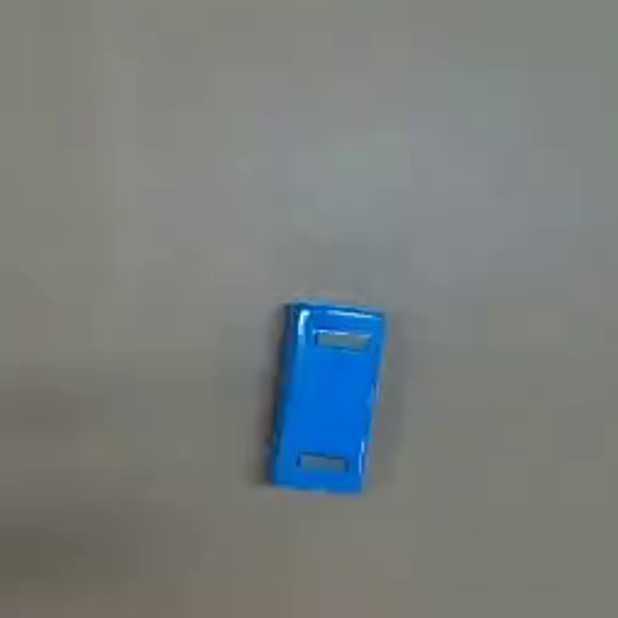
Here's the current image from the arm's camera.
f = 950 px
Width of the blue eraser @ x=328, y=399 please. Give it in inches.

Approximately 2.3 in.

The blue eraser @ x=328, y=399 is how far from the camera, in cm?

Approximately 54.6 cm.

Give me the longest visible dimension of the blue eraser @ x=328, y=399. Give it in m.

Approximately 0.108 m.

